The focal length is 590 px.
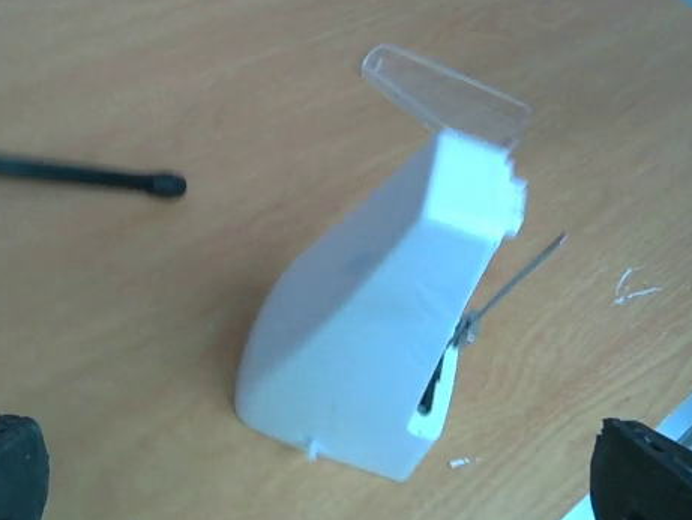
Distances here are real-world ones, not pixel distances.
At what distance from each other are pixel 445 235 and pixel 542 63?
402 mm

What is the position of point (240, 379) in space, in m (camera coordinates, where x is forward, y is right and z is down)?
(0.309, -0.056, 0.063)

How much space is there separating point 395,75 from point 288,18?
0.340 feet

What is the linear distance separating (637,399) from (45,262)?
1.247ft

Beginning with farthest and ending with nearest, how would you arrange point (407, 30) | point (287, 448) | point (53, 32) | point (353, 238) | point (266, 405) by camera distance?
point (407, 30) > point (53, 32) > point (287, 448) > point (266, 405) > point (353, 238)

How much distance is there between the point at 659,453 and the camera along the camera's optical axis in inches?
3.25

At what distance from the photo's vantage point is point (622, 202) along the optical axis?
18.63 inches

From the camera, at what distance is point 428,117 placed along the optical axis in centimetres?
47.0

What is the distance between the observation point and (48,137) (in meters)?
0.381

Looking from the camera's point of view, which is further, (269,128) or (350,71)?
(350,71)

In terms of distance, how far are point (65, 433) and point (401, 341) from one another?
0.187 m

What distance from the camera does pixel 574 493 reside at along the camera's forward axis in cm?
34.9

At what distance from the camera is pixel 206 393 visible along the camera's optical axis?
1.071 feet

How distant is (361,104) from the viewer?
461mm

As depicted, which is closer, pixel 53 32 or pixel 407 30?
pixel 53 32

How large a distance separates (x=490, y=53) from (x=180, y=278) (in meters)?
0.348

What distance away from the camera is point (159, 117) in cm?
41.0

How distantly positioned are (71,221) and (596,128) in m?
0.425

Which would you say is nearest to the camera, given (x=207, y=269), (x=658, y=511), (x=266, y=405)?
(x=658, y=511)

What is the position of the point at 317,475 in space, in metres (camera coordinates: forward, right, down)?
(0.319, -0.016, 0.116)

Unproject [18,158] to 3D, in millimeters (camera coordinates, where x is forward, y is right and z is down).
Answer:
(342, -198, -61)

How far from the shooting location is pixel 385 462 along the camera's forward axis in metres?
0.313

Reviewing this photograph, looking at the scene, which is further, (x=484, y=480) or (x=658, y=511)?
(x=484, y=480)
